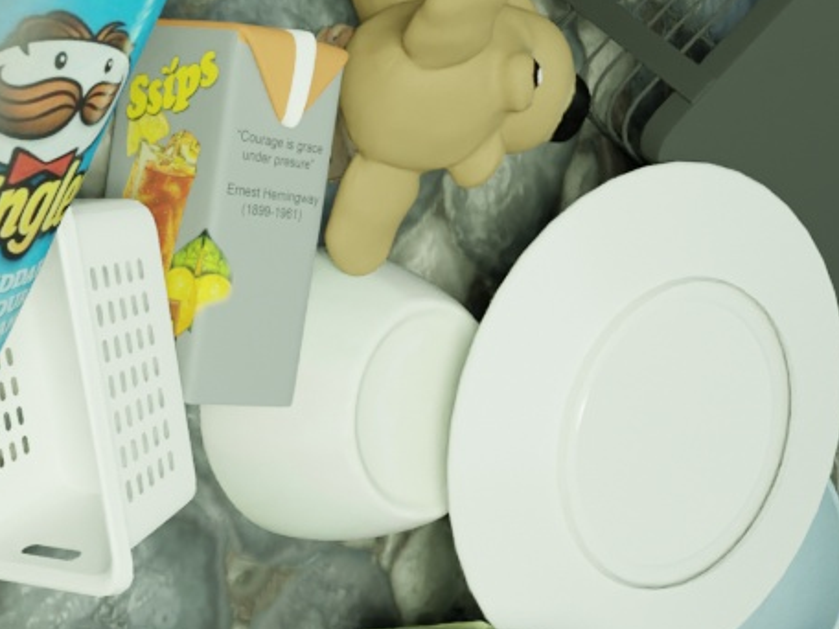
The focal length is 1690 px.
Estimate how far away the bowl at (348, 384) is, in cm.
64.1
